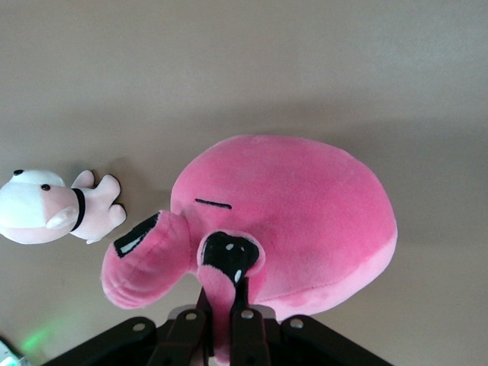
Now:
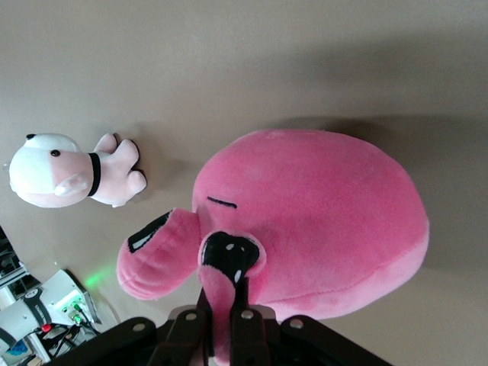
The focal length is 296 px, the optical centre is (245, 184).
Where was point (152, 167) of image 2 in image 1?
[133, 200]
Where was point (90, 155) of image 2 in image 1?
[73, 190]
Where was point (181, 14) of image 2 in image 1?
[177, 67]
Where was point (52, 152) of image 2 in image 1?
[42, 187]
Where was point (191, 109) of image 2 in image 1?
[181, 144]
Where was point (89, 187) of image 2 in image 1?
[75, 221]
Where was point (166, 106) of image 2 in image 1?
[155, 142]
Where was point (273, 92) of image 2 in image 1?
[257, 128]
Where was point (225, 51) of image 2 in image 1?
[216, 97]
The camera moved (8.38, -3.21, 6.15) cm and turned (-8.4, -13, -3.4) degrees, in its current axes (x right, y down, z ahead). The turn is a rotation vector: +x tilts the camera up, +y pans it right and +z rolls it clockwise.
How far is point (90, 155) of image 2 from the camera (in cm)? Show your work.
Match in image 1: (73, 190)
Lens distortion: small
Corrected for the turn = (73, 190) rotated by (8.4, 13, 3.4) degrees = (154, 140)
Shift in x = 154 - 90 = 64 px
Pixels from centre = 154 - 245 = -91 px
Depth = (focal length * move right - pixels from centre * move ahead) / shift = (296 * 8.38 - (-91) * 6.15) / 64 = (2480.48 - (-559.65)) / 64 = 3040.13 / 64 = 47.5 cm
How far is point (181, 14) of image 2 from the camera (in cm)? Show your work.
Match in image 1: (177, 67)
Lens distortion: small
Corrected for the turn = (177, 67) rotated by (8.4, 13, 3.4) degrees = (252, 15)
Shift in x = 252 - 181 = 71 px
Pixels from centre = 252 - 245 = 7 px
Depth = (focal length * move right - pixels from centre * move ahead) / shift = (296 * 8.38 - 7 * 6.15) / 71 = (2480.48 - 43.05) / 71 = 2437.43 / 71 = 34.3 cm
